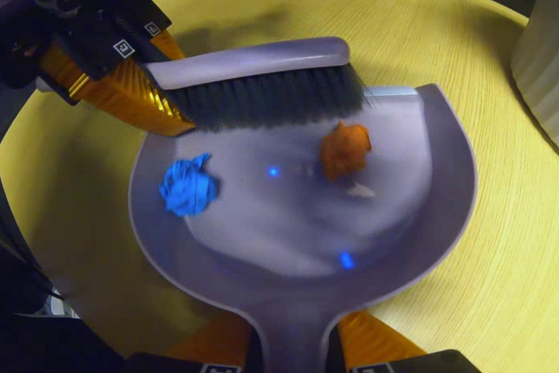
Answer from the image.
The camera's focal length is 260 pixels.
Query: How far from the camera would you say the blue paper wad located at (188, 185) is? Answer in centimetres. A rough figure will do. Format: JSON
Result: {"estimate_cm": 16}
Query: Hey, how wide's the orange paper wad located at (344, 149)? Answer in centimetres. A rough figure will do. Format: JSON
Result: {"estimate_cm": 3}
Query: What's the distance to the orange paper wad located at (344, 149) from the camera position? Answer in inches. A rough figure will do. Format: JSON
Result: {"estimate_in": 6}
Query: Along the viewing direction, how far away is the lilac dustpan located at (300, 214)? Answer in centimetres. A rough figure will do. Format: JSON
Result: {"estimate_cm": 15}
